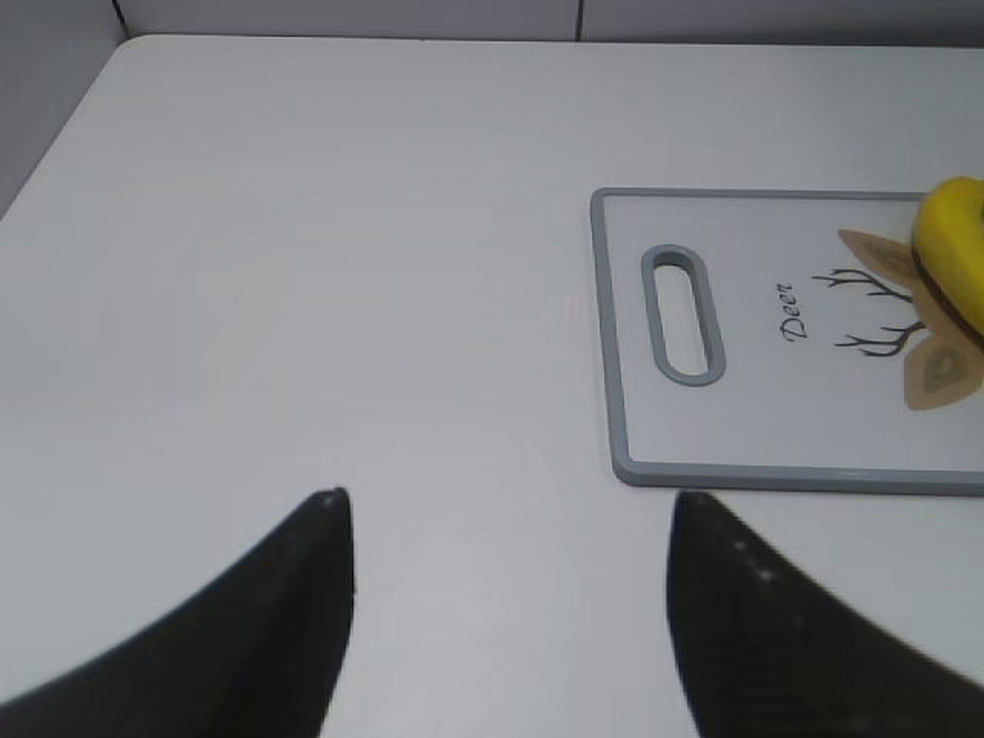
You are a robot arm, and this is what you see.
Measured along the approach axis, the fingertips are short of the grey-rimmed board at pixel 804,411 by 26.4 cm.
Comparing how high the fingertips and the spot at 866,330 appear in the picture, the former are lower.
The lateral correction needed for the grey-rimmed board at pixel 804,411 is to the right.
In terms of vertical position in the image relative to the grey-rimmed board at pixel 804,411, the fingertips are further down.
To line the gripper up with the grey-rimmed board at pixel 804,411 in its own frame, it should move 16.0 cm to the right and 10.1 cm down.
